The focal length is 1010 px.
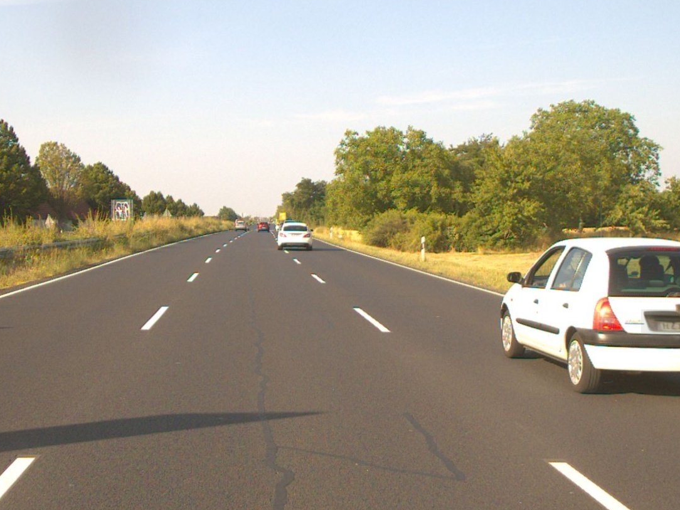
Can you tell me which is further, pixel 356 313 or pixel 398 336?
pixel 356 313

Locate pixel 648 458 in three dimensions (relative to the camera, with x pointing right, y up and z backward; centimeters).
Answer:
(206, -130, -700)

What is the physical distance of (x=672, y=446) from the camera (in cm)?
739

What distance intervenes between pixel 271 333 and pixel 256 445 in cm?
727

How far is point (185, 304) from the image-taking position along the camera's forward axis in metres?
18.8

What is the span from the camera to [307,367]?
10.9m

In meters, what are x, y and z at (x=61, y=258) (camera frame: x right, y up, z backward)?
(-9.02, -0.12, -32.26)

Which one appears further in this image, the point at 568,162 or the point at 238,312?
the point at 568,162

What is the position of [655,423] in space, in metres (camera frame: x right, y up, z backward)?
(2.49, -1.27, -8.24)

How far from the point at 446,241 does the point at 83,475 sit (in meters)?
62.4

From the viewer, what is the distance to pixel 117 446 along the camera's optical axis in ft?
23.1

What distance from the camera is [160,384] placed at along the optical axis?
9.66m

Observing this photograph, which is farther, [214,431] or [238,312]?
[238,312]

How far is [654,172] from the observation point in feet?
266

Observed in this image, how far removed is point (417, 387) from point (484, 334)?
487 centimetres

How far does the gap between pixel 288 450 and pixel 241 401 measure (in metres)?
1.88

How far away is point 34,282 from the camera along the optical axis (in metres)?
25.2

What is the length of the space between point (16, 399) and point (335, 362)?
12.9 ft

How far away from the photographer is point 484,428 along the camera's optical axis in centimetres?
778

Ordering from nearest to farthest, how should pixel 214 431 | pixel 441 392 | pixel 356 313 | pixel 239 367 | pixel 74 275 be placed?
pixel 214 431 < pixel 441 392 < pixel 239 367 < pixel 356 313 < pixel 74 275

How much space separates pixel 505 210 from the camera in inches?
2596

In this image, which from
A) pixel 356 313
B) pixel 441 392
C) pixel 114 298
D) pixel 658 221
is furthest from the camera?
pixel 658 221

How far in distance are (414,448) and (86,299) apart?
14153 millimetres
